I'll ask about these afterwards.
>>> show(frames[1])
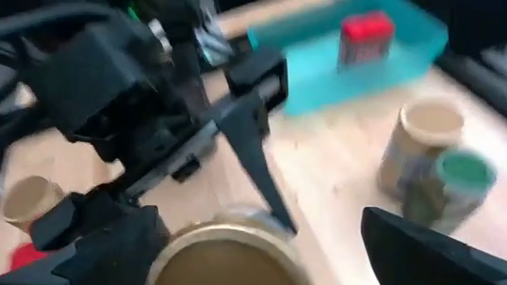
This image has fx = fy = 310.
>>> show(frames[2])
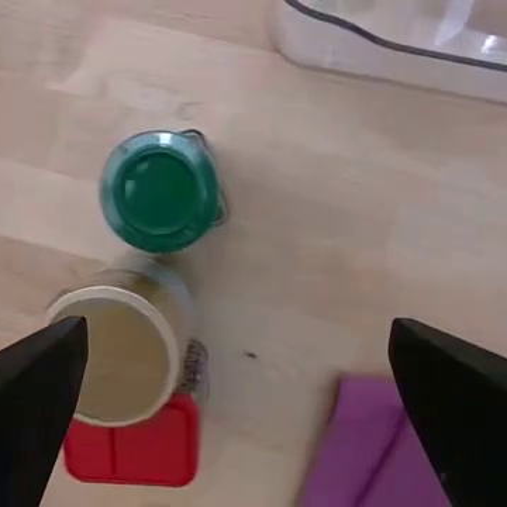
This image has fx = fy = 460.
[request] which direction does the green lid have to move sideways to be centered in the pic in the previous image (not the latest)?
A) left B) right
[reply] A) left
